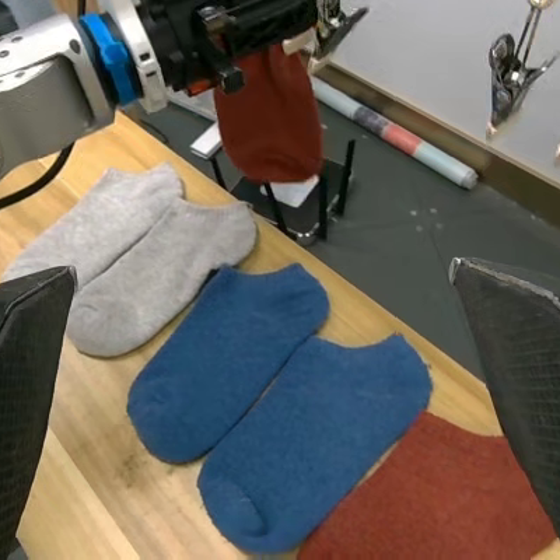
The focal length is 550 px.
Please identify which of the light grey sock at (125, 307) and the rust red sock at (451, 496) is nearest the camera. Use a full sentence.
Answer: Of the light grey sock at (125, 307) and the rust red sock at (451, 496), the camera is closer to the rust red sock.
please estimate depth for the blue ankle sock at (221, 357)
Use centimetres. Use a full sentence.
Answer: The camera is separated from the blue ankle sock at (221, 357) by 38.1 cm.
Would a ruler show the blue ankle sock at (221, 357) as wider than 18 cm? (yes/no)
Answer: No
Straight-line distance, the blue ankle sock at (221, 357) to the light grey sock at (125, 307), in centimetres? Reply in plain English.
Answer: Straight-line distance, the blue ankle sock at (221, 357) to the light grey sock at (125, 307): 8.7 cm.
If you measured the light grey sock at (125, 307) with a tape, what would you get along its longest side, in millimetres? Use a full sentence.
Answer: Taking its longest dimension, the light grey sock at (125, 307) measures about 173 mm.
